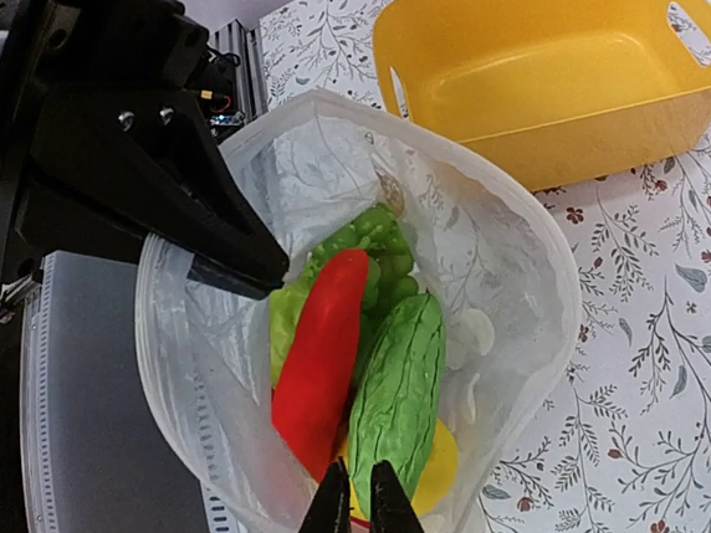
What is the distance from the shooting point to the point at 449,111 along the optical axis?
42.3cm

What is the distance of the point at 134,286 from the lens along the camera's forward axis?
526mm

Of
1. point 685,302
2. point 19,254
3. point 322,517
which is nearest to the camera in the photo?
point 322,517

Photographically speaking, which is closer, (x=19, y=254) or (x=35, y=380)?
(x=19, y=254)

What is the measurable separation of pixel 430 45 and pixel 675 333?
0.363 metres

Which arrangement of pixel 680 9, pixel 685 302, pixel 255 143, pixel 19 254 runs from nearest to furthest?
pixel 19 254 < pixel 255 143 < pixel 685 302 < pixel 680 9

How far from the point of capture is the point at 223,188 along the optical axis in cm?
12.4

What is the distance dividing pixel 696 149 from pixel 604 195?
119 millimetres

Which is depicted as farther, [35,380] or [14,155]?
[35,380]

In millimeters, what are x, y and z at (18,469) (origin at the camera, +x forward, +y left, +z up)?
(530, 603, -367)

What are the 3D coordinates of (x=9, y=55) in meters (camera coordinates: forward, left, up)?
(0.074, 0.089, 0.054)

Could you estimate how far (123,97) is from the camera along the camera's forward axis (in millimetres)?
100

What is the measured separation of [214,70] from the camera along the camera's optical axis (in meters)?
0.546

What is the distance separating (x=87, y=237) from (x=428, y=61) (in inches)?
16.12

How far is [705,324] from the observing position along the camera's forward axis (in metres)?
0.262

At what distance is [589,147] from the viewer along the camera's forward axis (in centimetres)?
28.0

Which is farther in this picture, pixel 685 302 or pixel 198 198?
pixel 685 302

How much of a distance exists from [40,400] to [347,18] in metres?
0.784

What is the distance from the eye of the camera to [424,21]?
378 mm

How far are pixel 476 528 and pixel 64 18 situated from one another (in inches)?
15.00

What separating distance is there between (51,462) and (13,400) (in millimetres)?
215

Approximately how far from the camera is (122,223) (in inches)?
3.91

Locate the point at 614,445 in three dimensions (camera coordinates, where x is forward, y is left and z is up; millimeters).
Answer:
(265, -199, -138)
